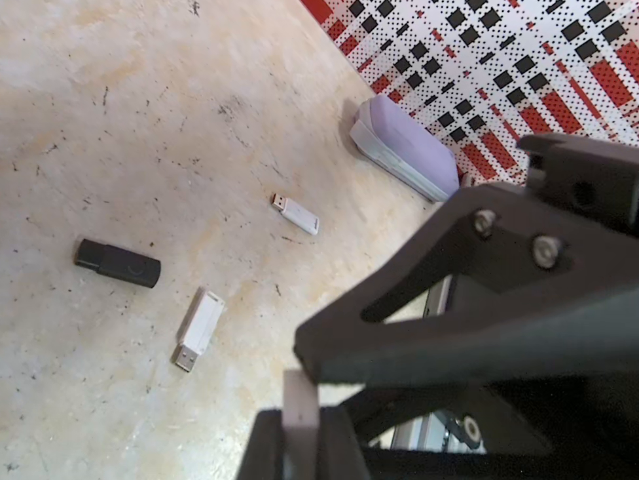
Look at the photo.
**Question:** Would `dist(the black drive at pixel [118, 261]) < dist(the small white usb drive at pixel [299, 389])` evaluate to true, with dist measured from the camera?
**Answer:** no

**Question:** Of the small white usb drive at pixel [299, 389] and the black drive at pixel [118, 261], how many sit further left in the photo than the black drive at pixel [118, 261]: none or one?
**Answer:** none

**Question:** If paper is unrolled rightward across the image from beyond both, which of the small white usb drive at pixel [299, 389] or the black drive at pixel [118, 261] vanishes under it second?
**Answer:** the small white usb drive

